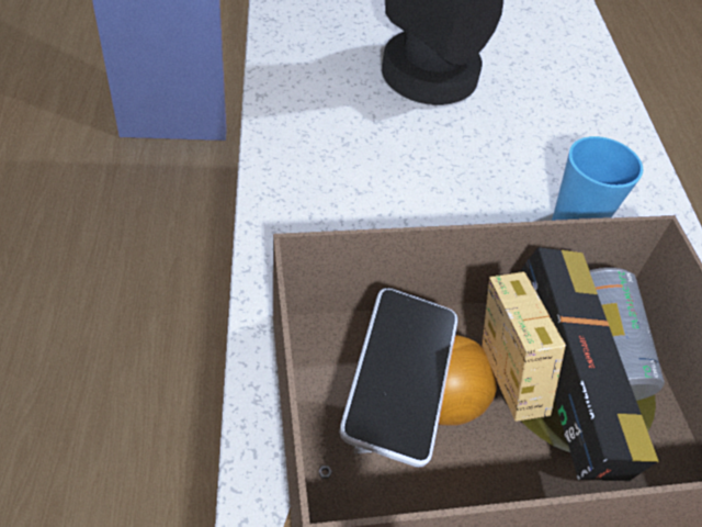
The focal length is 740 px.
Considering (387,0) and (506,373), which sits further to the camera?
(387,0)

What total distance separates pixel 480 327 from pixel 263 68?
476 mm

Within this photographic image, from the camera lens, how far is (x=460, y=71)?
0.96 metres

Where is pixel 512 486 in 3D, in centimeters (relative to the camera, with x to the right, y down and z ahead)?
(13.9, 19.2, 63.9)

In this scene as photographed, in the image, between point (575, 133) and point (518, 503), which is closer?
point (518, 503)

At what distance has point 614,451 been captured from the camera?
54.2cm

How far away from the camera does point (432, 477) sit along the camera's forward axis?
63.8 cm

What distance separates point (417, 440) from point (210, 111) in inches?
59.89

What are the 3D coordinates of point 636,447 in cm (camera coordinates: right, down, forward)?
(21.2, 13.6, 55.1)

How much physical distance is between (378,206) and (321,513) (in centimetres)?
36.2

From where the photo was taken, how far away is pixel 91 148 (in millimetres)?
1942

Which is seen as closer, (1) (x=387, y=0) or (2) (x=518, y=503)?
(2) (x=518, y=503)

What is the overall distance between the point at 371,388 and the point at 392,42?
1.879 feet

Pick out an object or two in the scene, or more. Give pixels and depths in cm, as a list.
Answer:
- box (522, 346): 54.2 cm
- cup (599, 167): 82.2 cm
- phone (400, 379): 59.0 cm

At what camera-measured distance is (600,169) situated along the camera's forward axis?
82.3 centimetres

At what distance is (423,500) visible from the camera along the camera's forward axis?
0.62m

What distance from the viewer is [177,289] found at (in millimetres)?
1677

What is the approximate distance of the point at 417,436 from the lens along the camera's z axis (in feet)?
1.85
